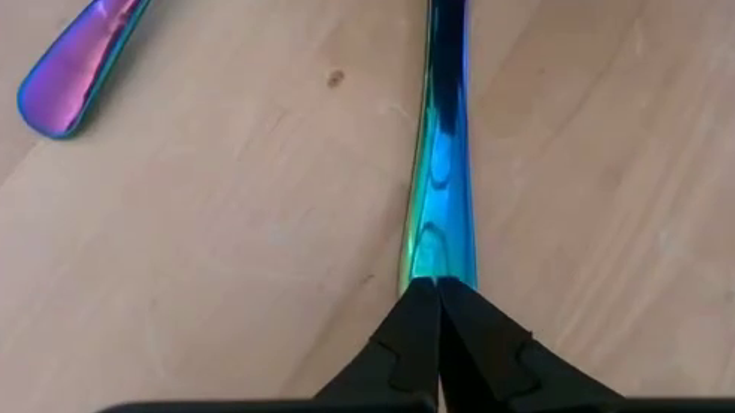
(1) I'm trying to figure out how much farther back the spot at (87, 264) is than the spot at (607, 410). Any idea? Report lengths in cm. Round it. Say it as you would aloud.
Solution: Nine centimetres
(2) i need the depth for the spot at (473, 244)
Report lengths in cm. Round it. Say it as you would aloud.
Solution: Thirteen centimetres
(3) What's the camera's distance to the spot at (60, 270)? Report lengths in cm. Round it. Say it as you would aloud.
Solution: Twelve centimetres
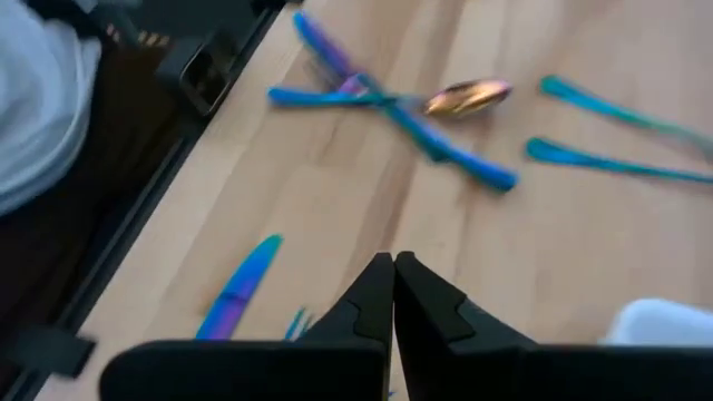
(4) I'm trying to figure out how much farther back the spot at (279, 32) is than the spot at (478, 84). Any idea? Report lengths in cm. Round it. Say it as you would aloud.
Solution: Seven centimetres
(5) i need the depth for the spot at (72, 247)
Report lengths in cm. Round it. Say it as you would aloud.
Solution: Twenty-seven centimetres
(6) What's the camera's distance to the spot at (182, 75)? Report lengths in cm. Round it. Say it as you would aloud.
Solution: Twenty-seven centimetres
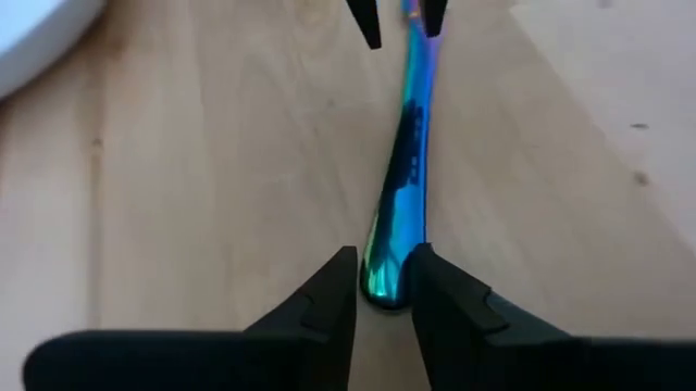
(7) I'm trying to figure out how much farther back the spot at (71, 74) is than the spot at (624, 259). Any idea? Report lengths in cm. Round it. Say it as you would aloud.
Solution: Four centimetres
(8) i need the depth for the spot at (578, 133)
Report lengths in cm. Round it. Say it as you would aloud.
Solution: Nine centimetres
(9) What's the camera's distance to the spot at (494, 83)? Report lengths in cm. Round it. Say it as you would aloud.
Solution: Ten centimetres
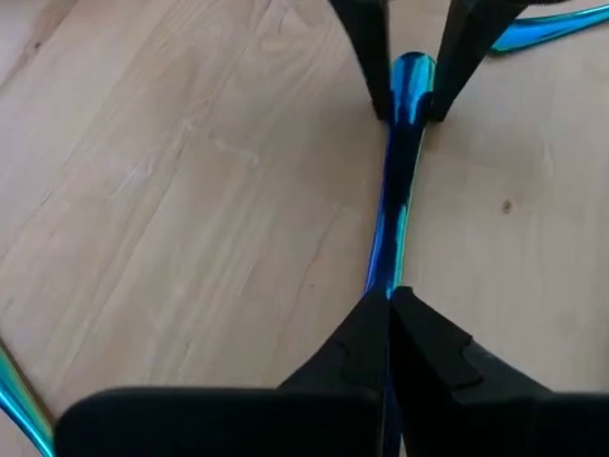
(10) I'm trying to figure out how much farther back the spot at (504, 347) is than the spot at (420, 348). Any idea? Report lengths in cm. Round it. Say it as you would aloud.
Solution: Six centimetres
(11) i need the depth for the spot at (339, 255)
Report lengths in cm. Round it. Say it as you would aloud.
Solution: Fifteen centimetres
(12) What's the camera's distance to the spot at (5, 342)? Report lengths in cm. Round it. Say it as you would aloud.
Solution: Fifteen centimetres
